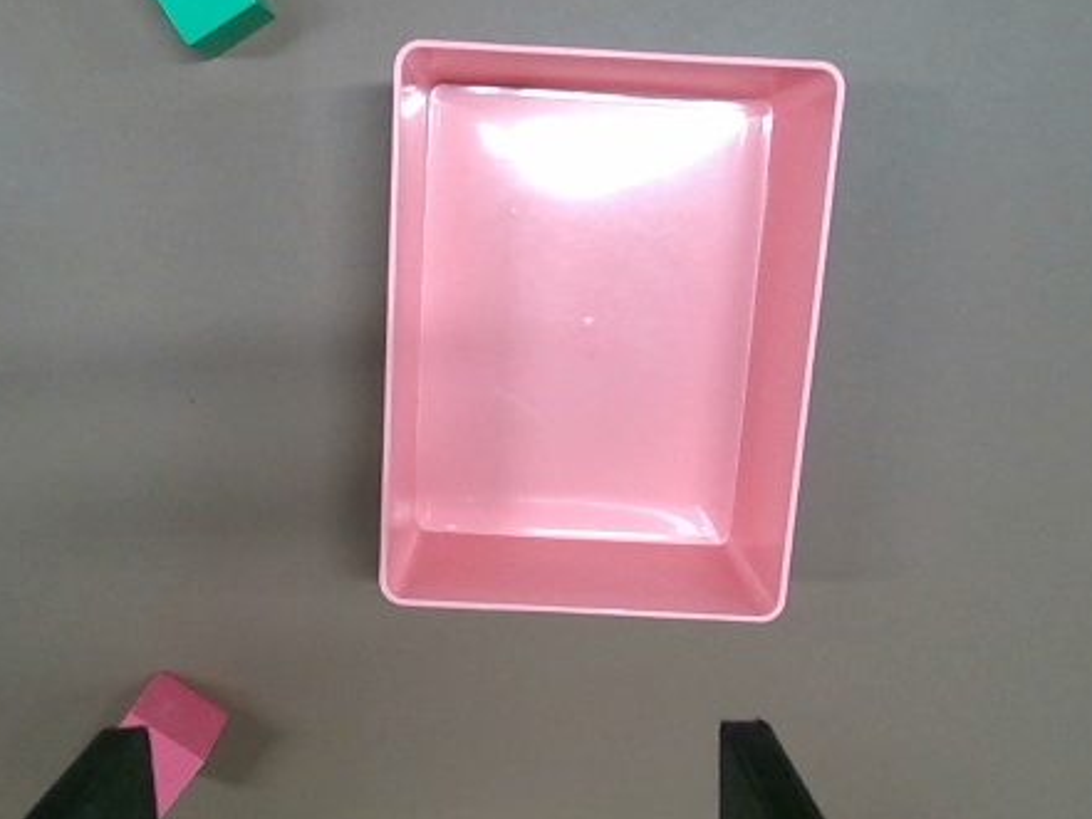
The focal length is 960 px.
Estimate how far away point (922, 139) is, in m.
0.607
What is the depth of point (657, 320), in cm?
63.3
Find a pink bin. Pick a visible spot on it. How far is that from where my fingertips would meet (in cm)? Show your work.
Where the fingertips would meet: pixel (437, 736), depth ≈ 16.4 cm
Pink bin: pixel (607, 332), depth ≈ 63.5 cm
Forward = object depth - fingertip depth = 63.5 - 16.4 = 47.1 cm
Right of the fingertips ≈ 8.2 cm
Down from the fingertips ≈ -9.6 cm
Total distance = sqrt(forward^2 + right^2 + down^2) = sqrt(47.1^2 + 8.2^2 + (-9.6)^2) = 48.8 cm
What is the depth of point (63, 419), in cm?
65.4
